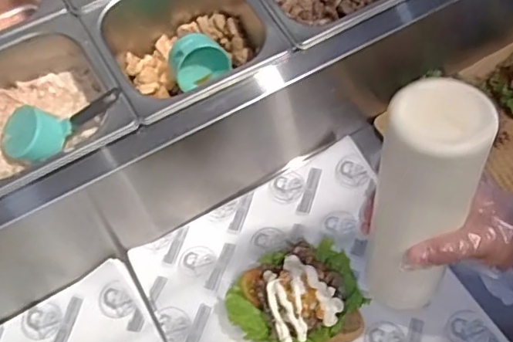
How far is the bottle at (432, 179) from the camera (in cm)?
39.2
